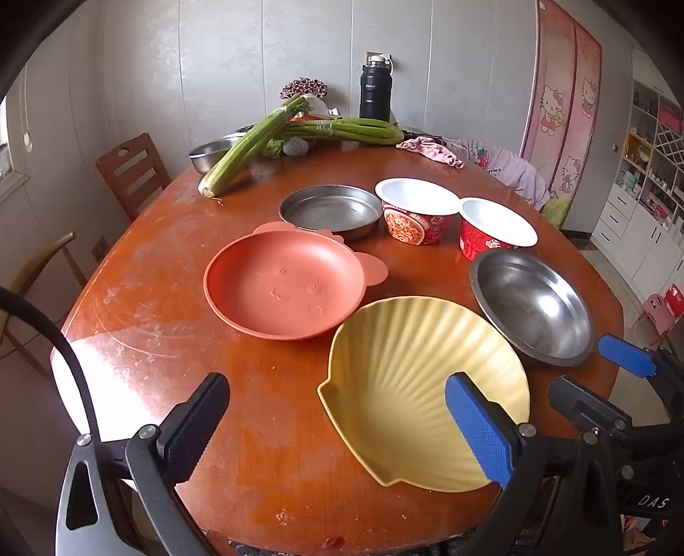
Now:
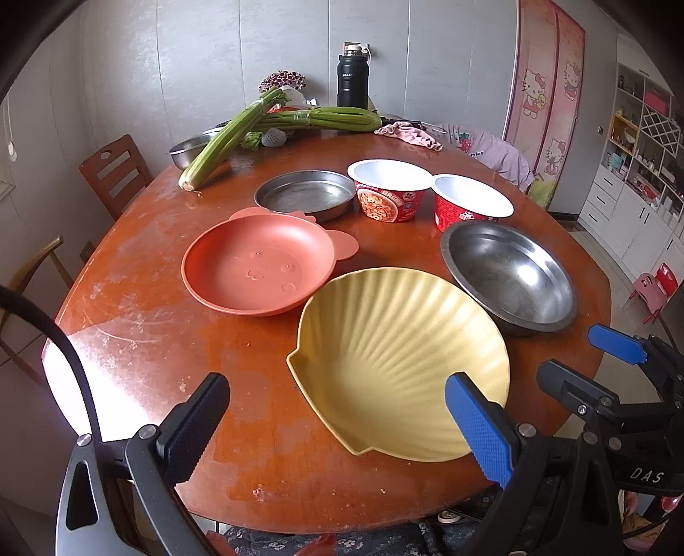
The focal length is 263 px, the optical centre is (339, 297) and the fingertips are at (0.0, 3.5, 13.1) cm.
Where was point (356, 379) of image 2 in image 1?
[383, 409]
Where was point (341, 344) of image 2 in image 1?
[369, 374]
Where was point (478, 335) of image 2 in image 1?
[501, 367]
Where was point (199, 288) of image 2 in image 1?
[221, 305]
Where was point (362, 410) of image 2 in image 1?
[389, 441]
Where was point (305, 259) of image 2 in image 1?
[332, 281]
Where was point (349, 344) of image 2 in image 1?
[377, 375]
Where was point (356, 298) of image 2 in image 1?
[385, 327]
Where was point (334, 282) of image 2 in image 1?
[364, 310]
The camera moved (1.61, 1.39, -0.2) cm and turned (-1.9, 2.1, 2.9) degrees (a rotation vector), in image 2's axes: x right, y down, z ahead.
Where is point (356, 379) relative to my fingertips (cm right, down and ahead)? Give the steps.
In image 1: (383, 409)
Lens distortion: too large to triangulate
Depth by eye ≈ 17.1 cm
Right of the camera ≈ 1.1 cm
Down from the camera ≈ 5.5 cm
From the fingertips = (right, down, depth) - fingertips = (1.1, 5.5, 17.1) - (0.0, 3.5, 13.1) = (1.1, 2.0, 4.0) cm
Would the fingertips close on that exact spot? no
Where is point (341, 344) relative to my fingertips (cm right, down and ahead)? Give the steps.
In image 1: (369, 374)
Lens distortion: small
Corrected for the turn = (369, 374) rotated by (1.9, -2.1, -2.9) degrees = (363, 363)
Shift in x = 363 - 341 = 22 px
Pixels from centre = 363 - 339 = 24 px
Depth = (focal length * move right - pixels from centre * move ahead) / shift = (263 * 1.61 - 24 * (-0.2)) / 22 = (423.43 - (-4.8)) / 22 = 428.23 / 22 = 19.5 cm
Right of the camera = (x - centre x) * depth / focal length = (341 - 339) * 19.5 / 263 = 0.1 cm
Down from the camera = (y - centre y) * depth / focal length = (344 - 297) * 19.5 / 263 = 3.5 cm
From the fingertips = (right, down, depth) - fingertips = (0.1, 3.5, 19.5) - (0.0, 3.5, 13.1) = (0.1, 0.0, 6.4) cm
Would the fingertips close on that exact spot? no
